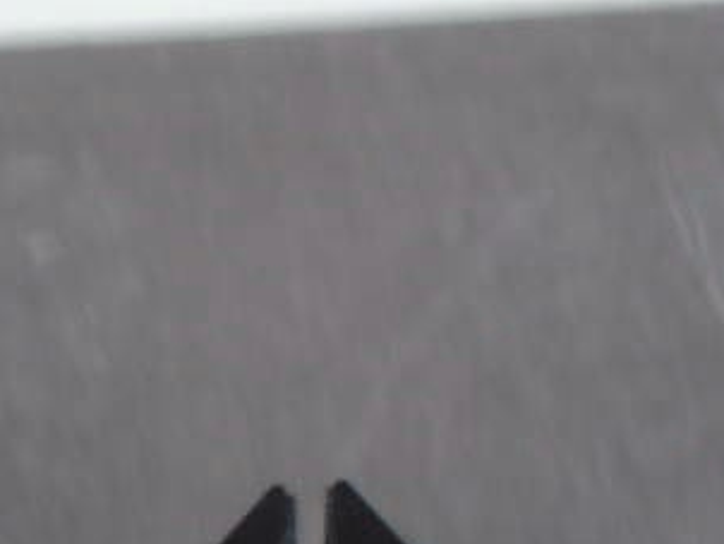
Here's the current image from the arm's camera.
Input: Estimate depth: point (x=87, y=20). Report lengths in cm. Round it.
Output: 67cm
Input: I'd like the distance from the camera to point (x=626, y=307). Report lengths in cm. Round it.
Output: 42cm
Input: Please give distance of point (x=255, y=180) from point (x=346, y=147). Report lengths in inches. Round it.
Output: 2in
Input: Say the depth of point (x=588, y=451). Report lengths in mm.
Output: 352mm
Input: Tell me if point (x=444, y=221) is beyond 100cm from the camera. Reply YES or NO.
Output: NO
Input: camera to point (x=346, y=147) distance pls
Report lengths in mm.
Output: 543mm
